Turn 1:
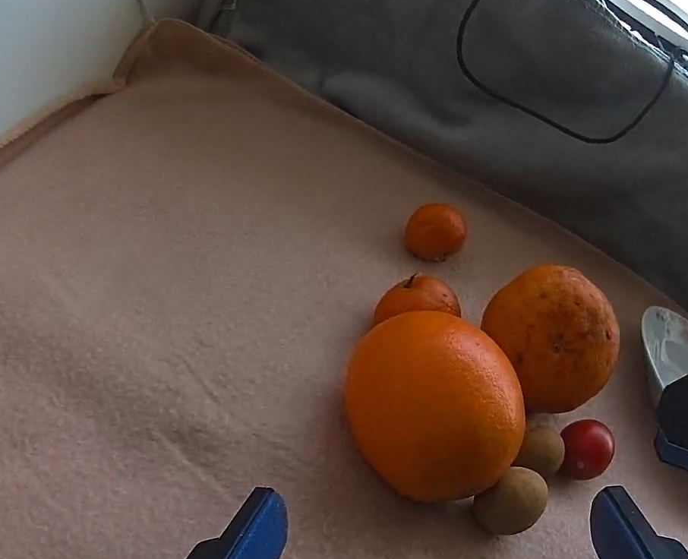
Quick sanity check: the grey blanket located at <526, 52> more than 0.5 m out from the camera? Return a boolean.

false

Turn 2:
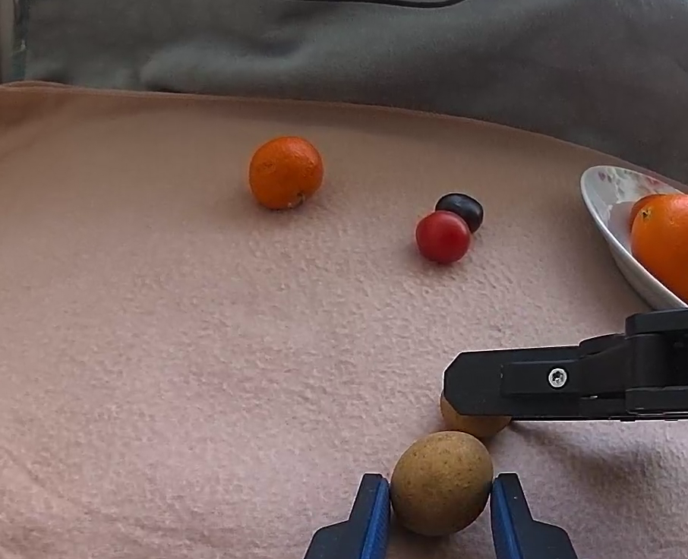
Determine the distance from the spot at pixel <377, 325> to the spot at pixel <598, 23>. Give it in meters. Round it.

0.27 m

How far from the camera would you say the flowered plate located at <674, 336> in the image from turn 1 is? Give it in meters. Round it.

0.32 m

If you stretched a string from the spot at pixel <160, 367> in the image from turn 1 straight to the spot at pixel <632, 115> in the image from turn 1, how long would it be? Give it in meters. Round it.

0.36 m

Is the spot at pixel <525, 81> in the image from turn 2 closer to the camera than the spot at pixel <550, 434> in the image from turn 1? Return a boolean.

false

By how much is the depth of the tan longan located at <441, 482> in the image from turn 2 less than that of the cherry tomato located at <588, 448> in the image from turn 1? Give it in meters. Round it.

0.08 m

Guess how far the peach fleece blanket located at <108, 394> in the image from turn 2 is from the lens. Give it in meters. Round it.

0.14 m

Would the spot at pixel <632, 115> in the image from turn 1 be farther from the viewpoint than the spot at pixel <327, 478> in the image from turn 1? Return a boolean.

true

